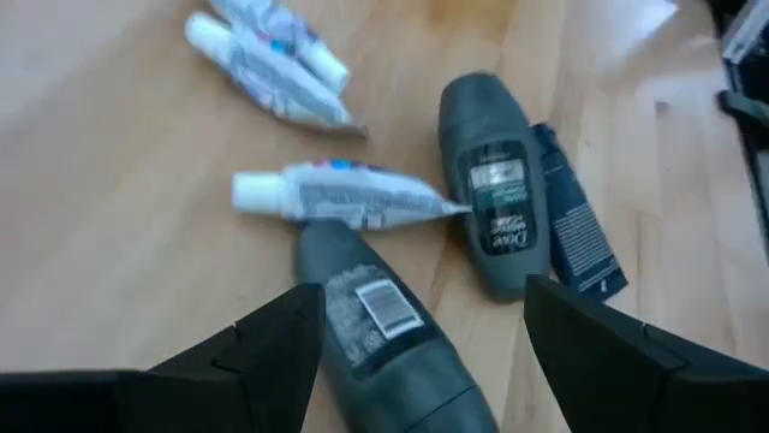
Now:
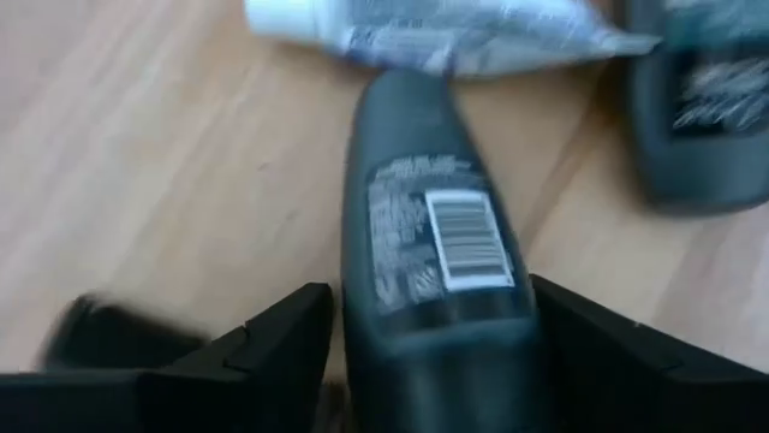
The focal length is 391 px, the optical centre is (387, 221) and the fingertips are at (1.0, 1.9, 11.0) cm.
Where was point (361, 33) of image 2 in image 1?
[309, 207]
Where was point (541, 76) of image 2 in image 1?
[418, 228]
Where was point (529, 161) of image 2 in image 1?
[418, 279]
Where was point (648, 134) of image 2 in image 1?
[479, 256]
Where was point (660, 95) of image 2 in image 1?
[481, 231]
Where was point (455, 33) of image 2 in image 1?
[365, 205]
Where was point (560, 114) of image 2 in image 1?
[431, 250]
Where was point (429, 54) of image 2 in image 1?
[351, 217]
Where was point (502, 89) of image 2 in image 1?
[397, 237]
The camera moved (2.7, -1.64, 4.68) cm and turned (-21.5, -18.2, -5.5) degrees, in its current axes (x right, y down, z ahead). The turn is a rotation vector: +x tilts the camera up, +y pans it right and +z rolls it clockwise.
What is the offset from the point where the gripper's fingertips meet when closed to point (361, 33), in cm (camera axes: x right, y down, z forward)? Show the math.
In image 1: (309, 207)
Lens distortion: small
Without the rotation = (309, 207) rotated by (21.5, 18.2, 5.5) degrees = (444, 49)
Parallax in x = 444 - 361 = 83 px
Pixels from centre = 444 - 387 = 57 px
Depth = (focal length * move right - pixels from centre * move ahead) / parallax = (391 * 2.7 - 57 * 4.68) / 83 = (1055.7 - 266.76) / 83 = 788.94 / 83 = 9.5 cm
Right of the camera = (x - centre x) * depth / focal length = (361 - 387) * 9.5 / 391 = -0.6 cm
Down from the camera = (y - centre y) * depth / focal length = (33 - 221) * 9.5 / 391 = -4.6 cm
From the fingertips = (right, down, depth) - fingertips = (-0.6, -4.6, 9.5) - (1.0, 1.9, 11.0) = (-1.6, -6.5, -1.5) cm
If I closed now, would that point be between the fingertips? no
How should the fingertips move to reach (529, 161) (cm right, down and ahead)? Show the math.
In image 1: (418, 279)
Lens distortion: small
Without the rotation = (418, 279) rotated by (21.5, 18.2, 5.5) degrees = (555, 137)
Parallax in x = 555 - 529 = 26 px
Pixels from centre = 555 - 387 = 168 px
Depth = (focal length * move right - pixels from centre * move ahead) / parallax = (391 * 2.7 - 168 * 4.68) / 26 = (1055.7 - 786.24) / 26 = 269.46 / 26 = 10.4 cm
Right of the camera = (x - centre x) * depth / focal length = (529 - 387) * 10.4 / 391 = 3.8 cm
Down from the camera = (y - centre y) * depth / focal length = (161 - 221) * 10.4 / 391 = -1.6 cm
From the fingertips = (right, down, depth) - fingertips = (3.8, -1.6, 10.4) - (1.0, 1.9, 11.0) = (2.8, -3.5, -0.6) cm
If I closed now, would that point be between the fingertips? no
